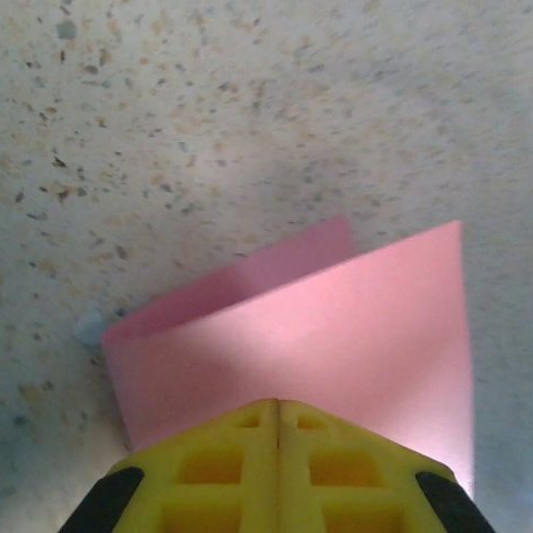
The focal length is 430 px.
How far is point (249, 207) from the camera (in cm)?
13.2
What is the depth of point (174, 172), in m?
0.118
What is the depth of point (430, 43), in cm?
18.8
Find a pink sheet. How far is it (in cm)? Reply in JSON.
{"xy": [362, 339], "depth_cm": 10.8}
